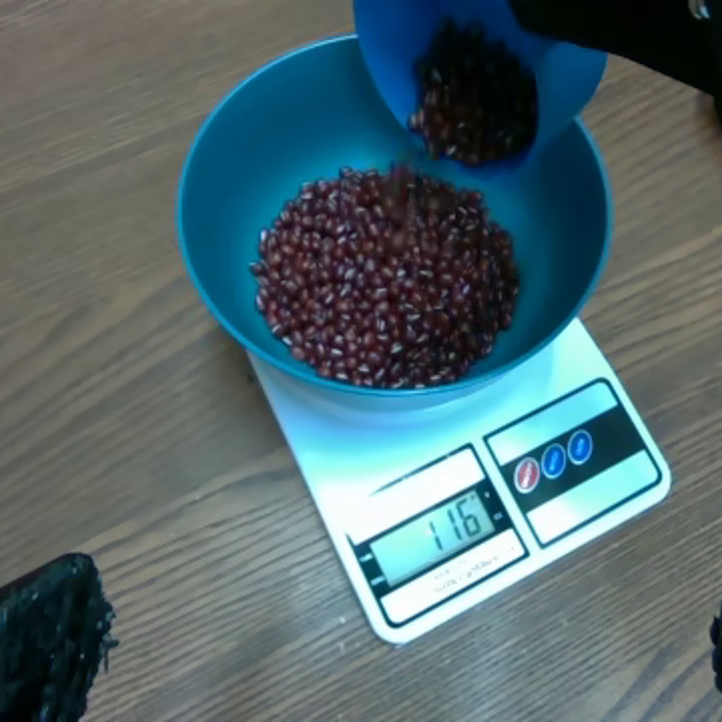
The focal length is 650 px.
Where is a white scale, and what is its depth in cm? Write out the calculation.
Location: (466, 484)
Edge pixels: (318, 504), (608, 367)
Size in pixels = sqrt((608 - 318)^2 + (504 - 367)^2) = 321 px
Physical size: about 14.9 cm
Depth = focal length * physical size / size in pixels = 650 * 14.9 / 321 = 30.2 cm
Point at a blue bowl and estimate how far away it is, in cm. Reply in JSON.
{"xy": [299, 123], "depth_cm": 29.5}
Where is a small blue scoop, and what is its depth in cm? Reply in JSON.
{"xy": [564, 69], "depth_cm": 19.7}
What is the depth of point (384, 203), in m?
0.299
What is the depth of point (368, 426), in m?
0.295
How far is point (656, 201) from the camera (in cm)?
37.7
